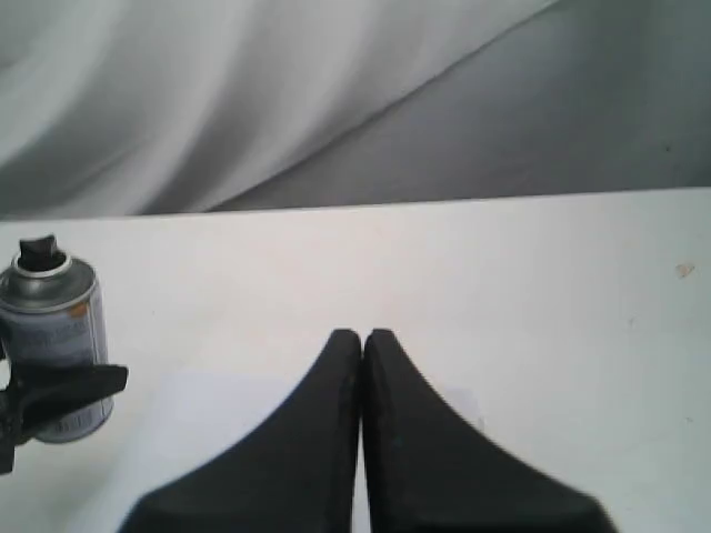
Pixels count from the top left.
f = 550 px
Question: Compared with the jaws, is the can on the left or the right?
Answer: left

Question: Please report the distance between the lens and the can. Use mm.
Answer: 326

